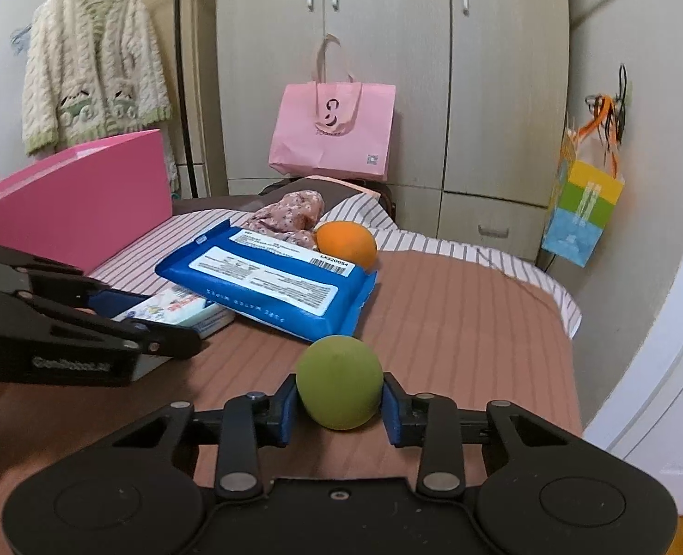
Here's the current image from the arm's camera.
<question>Depth estimate for the spot at x=177, y=147, please. Round it. Say it as you would aloud.</question>
<answer>forty-seven inches</answer>
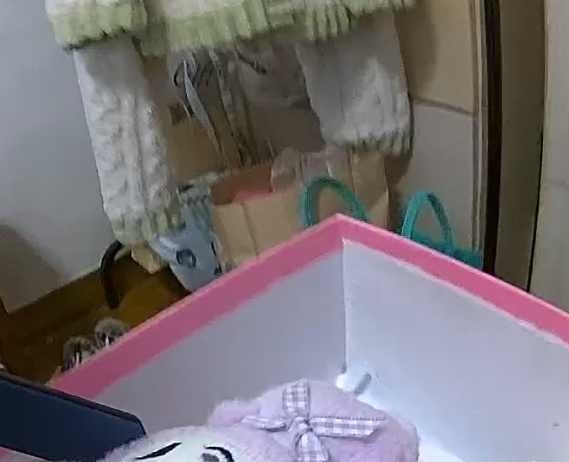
<question>Depth estimate for the spot at x=398, y=25, please. Round it. Say it as you would aloud.</question>
<answer>forty-four inches</answer>
